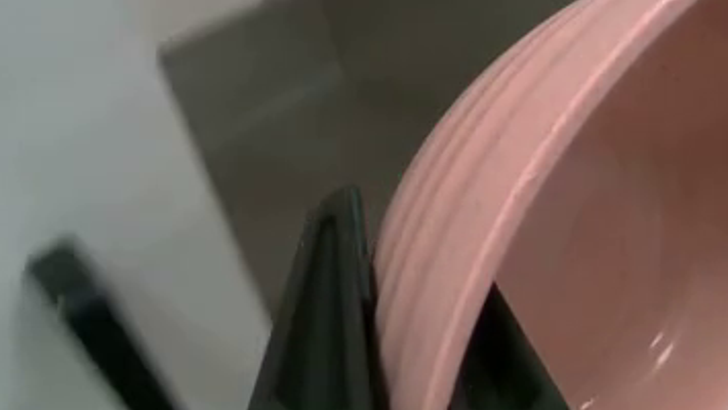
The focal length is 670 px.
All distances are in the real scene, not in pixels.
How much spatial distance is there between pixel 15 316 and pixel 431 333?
0.392 feet

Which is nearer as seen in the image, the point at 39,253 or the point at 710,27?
the point at 710,27

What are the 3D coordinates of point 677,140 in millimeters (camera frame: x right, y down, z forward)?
(69, -14, 153)

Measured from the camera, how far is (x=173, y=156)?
0.17m

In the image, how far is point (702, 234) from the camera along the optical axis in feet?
0.54

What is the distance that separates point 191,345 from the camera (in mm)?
192

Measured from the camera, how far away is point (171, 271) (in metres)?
0.18

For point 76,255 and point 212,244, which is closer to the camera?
point 76,255

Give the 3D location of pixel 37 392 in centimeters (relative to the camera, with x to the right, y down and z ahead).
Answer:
(-8.3, 4.8, 16.7)

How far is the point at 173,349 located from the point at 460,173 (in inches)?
4.92

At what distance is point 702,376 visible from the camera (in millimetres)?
168

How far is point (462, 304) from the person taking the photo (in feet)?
0.26

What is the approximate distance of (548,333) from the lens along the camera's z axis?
6.23 inches

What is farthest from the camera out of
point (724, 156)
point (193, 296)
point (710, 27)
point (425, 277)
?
point (193, 296)

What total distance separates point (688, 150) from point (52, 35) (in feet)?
0.46

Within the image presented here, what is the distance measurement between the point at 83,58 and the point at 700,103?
5.25 inches

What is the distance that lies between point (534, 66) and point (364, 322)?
0.139ft

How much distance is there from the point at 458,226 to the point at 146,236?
0.11 m

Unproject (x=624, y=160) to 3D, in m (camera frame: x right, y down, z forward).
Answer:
(0.057, -0.009, 0.153)

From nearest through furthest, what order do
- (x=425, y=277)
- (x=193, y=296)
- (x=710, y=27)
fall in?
(x=425, y=277) < (x=710, y=27) < (x=193, y=296)

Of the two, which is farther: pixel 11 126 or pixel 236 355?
pixel 236 355

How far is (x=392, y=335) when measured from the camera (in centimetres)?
9.0

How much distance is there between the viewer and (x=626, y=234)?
161 mm
